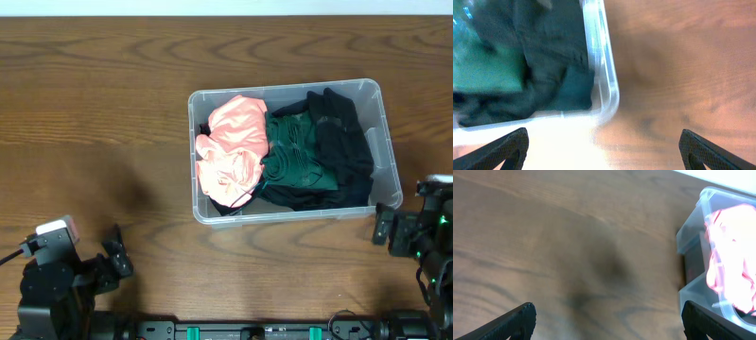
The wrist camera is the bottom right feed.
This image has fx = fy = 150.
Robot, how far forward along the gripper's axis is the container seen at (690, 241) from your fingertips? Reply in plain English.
The container seen at (690, 241) is 24.6 cm ahead.
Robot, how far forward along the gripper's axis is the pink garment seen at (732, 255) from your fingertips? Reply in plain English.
The pink garment seen at (732, 255) is 15.1 cm ahead.
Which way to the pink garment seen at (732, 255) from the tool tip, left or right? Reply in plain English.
For the pink garment seen at (732, 255), it's right.
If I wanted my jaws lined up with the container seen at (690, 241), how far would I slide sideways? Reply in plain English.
Around 18.5 cm to the right.
